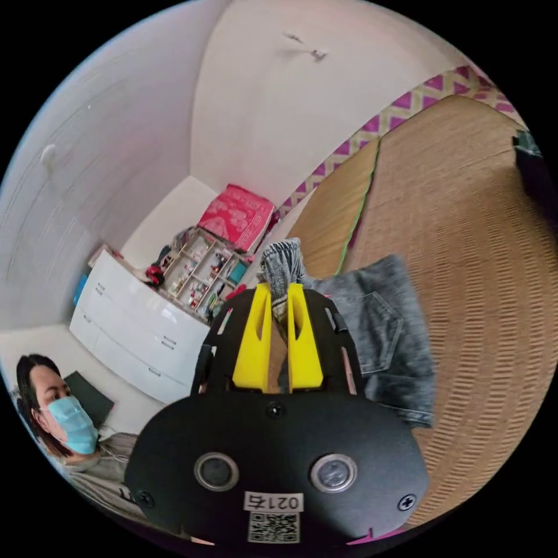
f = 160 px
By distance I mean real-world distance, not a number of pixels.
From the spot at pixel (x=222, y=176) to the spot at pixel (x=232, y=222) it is 39 in.
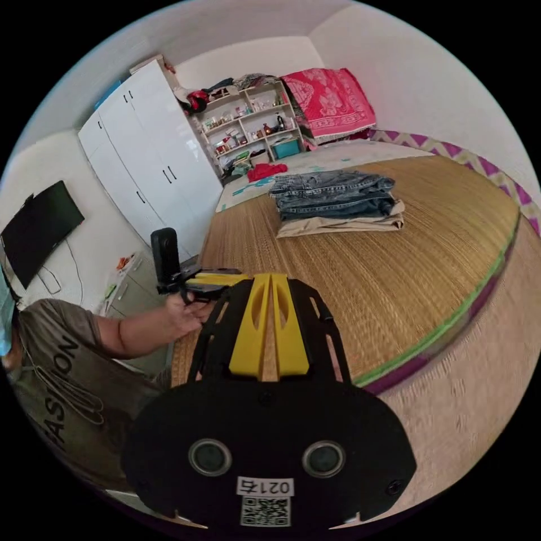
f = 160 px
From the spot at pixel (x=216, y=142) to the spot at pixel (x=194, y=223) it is 54 in.
